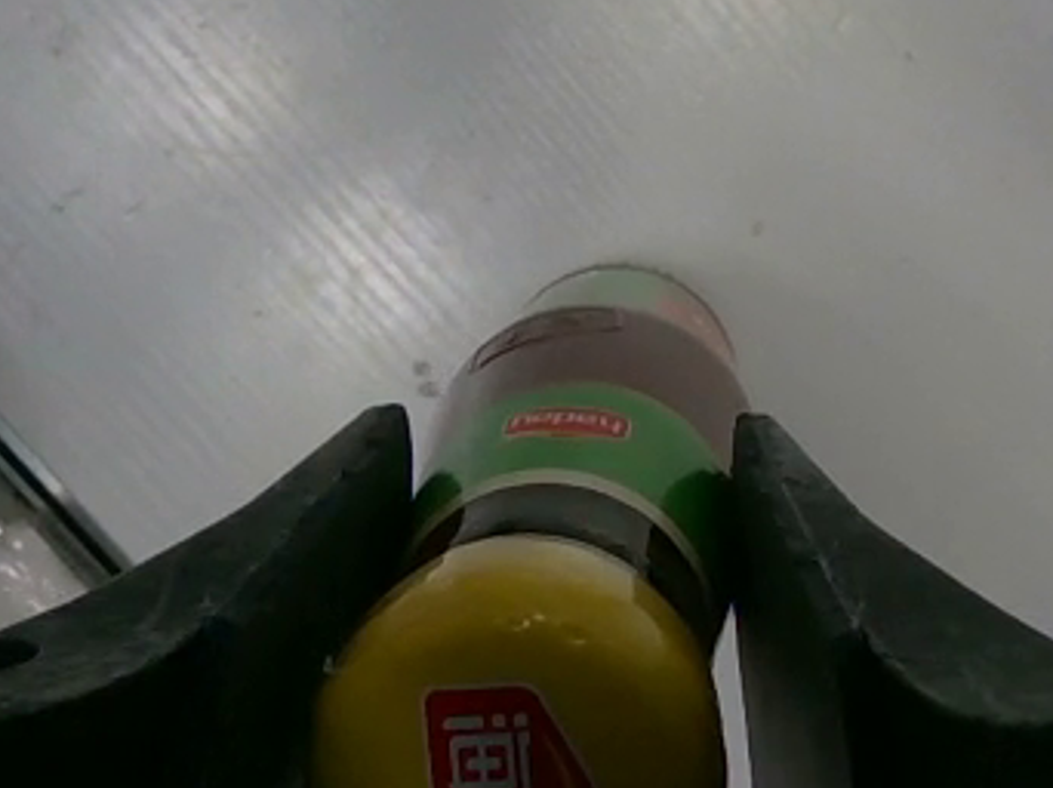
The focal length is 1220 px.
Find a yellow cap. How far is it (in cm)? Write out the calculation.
Location: (515, 774)
Endpoints: (312, 757), (722, 757)
Span in pixels = 722 - 312 = 410 px
True span ≈ 3.3 cm
Depth = focal length · true span / span in pixels = 1220 · 3.3 / 410 = 9.8 cm
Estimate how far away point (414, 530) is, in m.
0.125
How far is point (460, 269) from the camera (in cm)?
27.5
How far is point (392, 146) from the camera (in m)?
0.273
